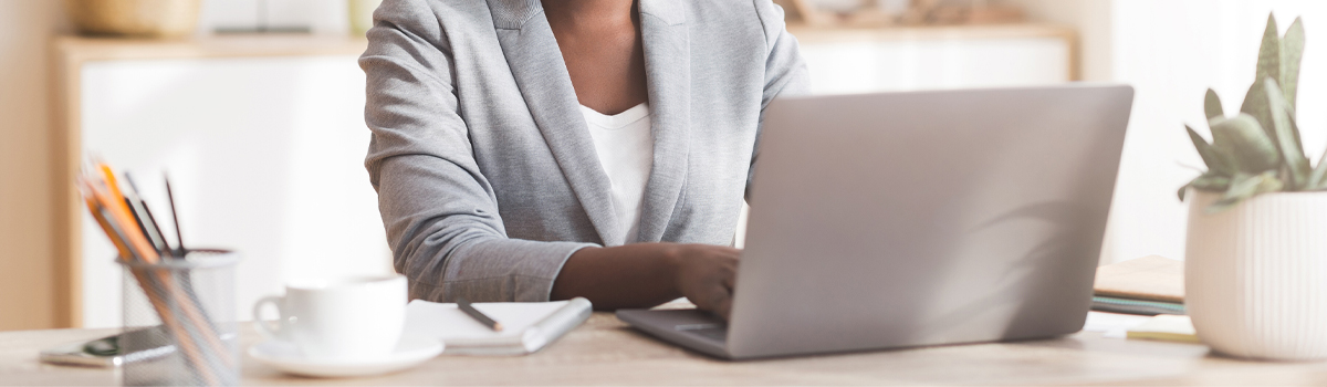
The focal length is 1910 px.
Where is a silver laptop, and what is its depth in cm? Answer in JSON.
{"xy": [920, 221], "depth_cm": 155.1}
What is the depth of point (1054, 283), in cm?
163.2
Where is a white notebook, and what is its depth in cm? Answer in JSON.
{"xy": [509, 314], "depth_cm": 168.2}
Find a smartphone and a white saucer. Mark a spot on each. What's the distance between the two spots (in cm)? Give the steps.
Smartphone: at (108, 351), depth ≈ 157.4 cm
White saucer: at (344, 367), depth ≈ 147.1 cm
Difference across the image ≈ 21.0 cm
Depth difference = 157.4 − 147.1 = 10.3 cm
Distance = √(difference across the image² + depth difference²) = √(21.0² + 10.3²) = 23.4 cm
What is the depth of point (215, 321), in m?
1.426
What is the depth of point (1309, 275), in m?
1.510
